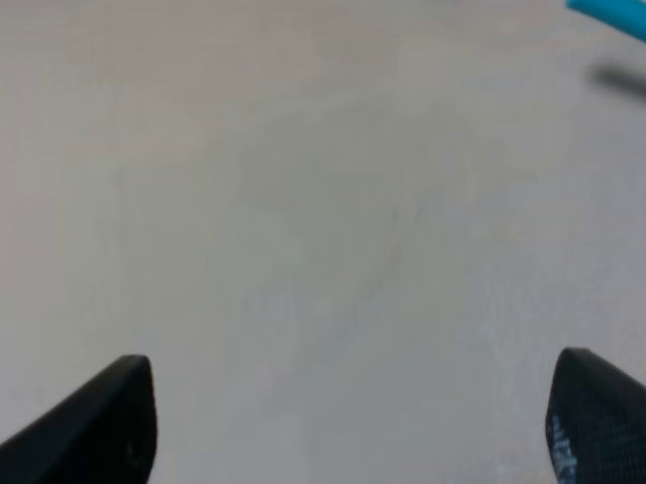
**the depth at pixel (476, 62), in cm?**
40.7 centimeters

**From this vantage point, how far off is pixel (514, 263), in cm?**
36.1 centimeters

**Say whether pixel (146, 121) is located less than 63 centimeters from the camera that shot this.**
Yes

